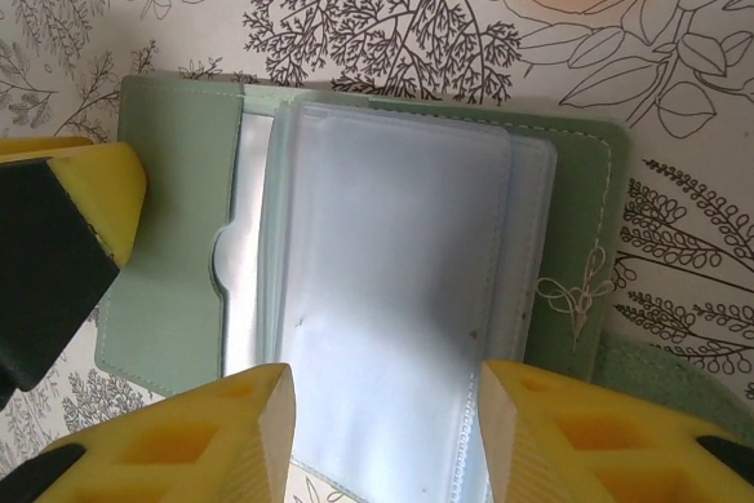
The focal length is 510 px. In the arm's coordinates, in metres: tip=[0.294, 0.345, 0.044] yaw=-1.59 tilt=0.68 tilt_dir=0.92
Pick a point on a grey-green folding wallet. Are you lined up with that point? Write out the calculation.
Grey-green folding wallet: pixel (163, 312)
Going straight down, the gripper lands at: (447, 343)
Offset right in the image ≈ -0.108 m
Offset up in the image ≈ -0.009 m (measured in the arm's xy plane; from this camera angle, the point appears above the landing spot)
Image right, in the arm's axes = (cos(yaw), sin(yaw)) = (cos(-1.59), sin(-1.59)) = (-0.019, -1.000)
Image up, in the arm's axes = (-sin(yaw), cos(yaw)) = (1.000, -0.019)
Move = offset right * image right + offset up * image up = -0.108 * (-0.019, -1.000) + (-0.009) * (1.000, -0.019) = (-0.007, 0.108) m
New position = tip + move = (0.294, 0.345) + (-0.007, 0.108) = (0.287, 0.453) m
Length of the move = sqrt((-0.007)^2 + 0.108^2) = 0.108 m
Lined up (within 0.02 m)? 0.108 >= 0.02, so no
